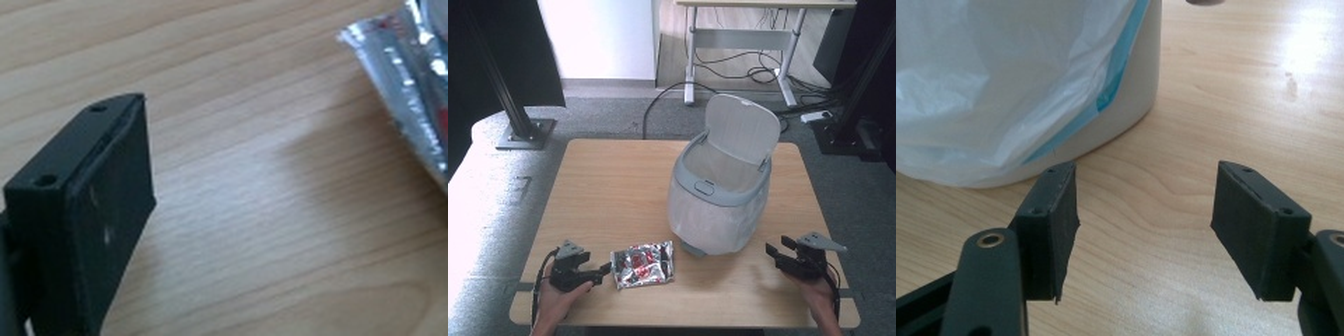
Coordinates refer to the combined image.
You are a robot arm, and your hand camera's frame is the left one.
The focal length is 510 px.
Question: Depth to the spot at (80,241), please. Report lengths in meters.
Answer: That's 0.076 meters.

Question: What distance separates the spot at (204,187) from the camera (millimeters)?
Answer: Depth: 134 millimeters.

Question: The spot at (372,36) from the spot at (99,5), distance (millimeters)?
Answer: The distance is about 82 millimeters.

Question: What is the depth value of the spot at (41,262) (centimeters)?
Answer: It's 7.7 centimeters away.

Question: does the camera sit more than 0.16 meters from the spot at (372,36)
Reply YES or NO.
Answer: NO

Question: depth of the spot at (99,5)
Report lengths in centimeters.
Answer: 15.4 centimeters, roughly.

